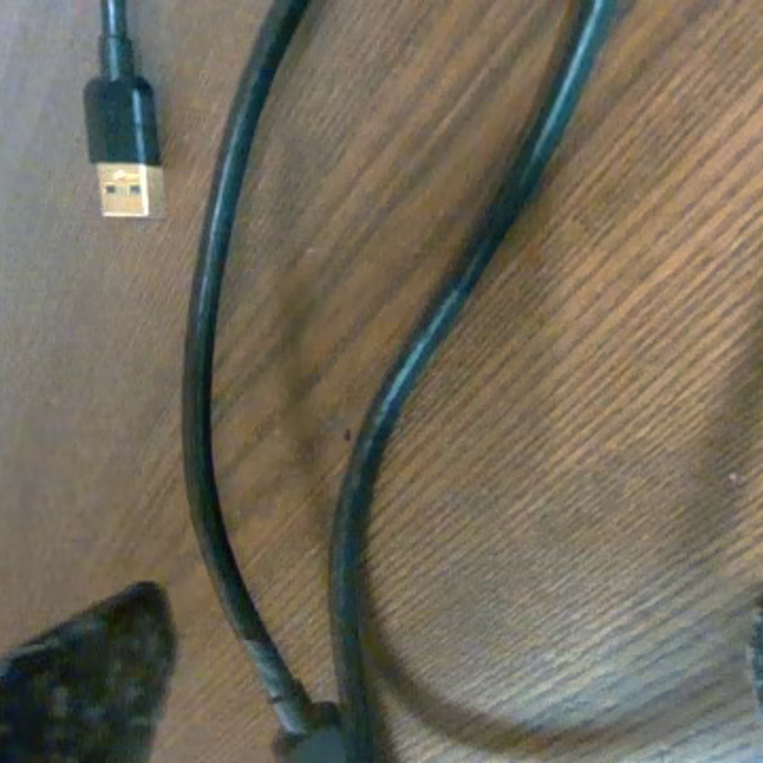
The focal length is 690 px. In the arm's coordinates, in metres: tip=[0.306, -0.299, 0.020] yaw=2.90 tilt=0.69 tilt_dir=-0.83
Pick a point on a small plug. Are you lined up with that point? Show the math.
Small plug: at (121, 104)
Where the gripper would land, going straight down: (569, 567)
Gap right in the picture ≈ -0.115 m
Gap up in the picture ≈ 0.092 m
Picture right, in the arm's axes = (cos(yaw), sin(yaw)) = (cos(2.90), sin(2.90)) = (-0.971, 0.239)
Picture up, in the arm's axes = (-sin(yaw), cos(yaw)) = (-0.239, -0.971)
Move = gap right * picture right + gap up * picture up = -0.115 * (-0.971, 0.239) + 0.092 * (-0.239, -0.971) = (0.090, -0.117) m
Target = tip + move = (0.306, -0.299) + (0.090, -0.117) = (0.396, -0.416) m
Distance to move = sqrt(0.090^2 + (-0.117)^2) = 0.148 m
Lined up (within 0.02 m)? 0.148 >= 0.02, so no
